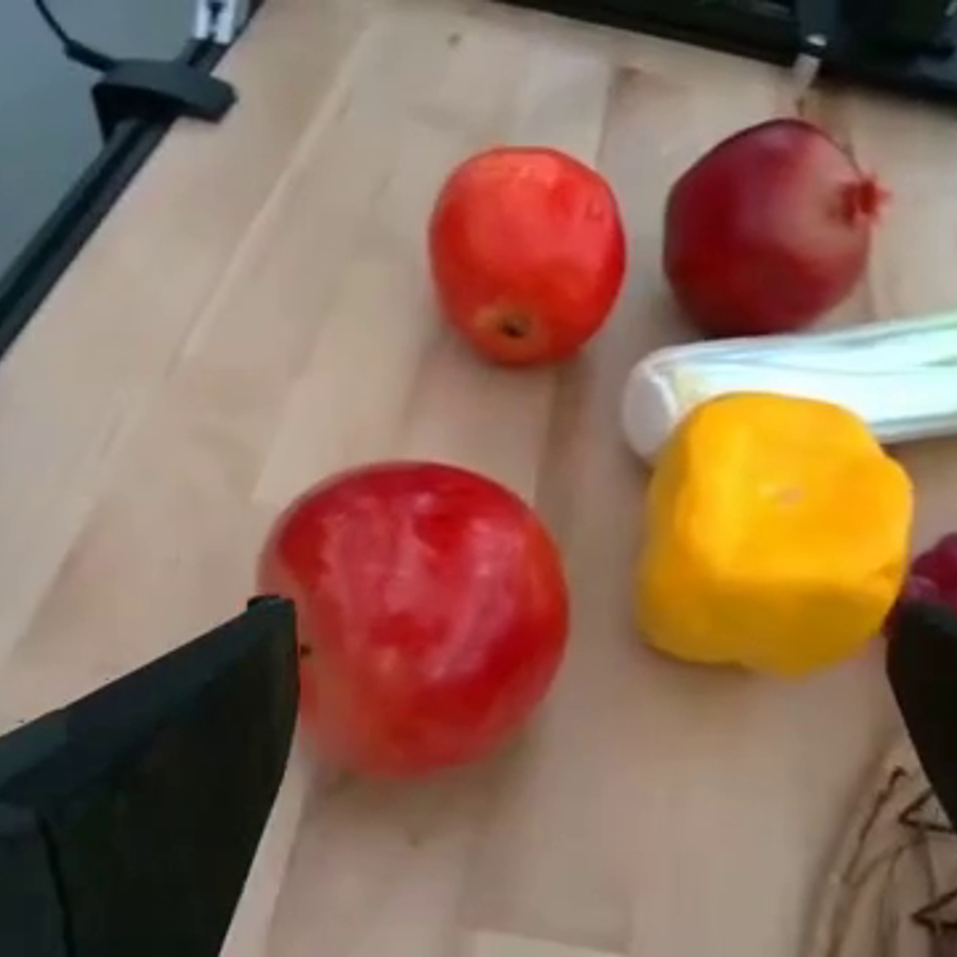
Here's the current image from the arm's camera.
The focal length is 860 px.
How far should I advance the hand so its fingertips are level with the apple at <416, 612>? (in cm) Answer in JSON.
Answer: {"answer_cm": 8.0}
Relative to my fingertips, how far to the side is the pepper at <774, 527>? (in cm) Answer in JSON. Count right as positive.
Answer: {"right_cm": 5.3}
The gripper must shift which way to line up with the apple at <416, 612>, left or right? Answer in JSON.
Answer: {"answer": "left"}
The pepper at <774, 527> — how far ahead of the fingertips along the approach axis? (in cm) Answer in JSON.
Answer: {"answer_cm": 10.9}
